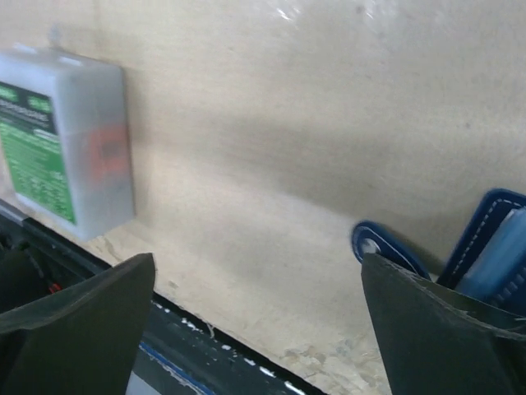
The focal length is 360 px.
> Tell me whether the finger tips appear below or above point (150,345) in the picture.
Above.
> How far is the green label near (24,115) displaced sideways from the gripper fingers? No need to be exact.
Left 14 centimeters.
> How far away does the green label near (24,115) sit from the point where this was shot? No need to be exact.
21 centimeters.
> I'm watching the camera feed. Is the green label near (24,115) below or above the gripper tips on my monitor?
Above.
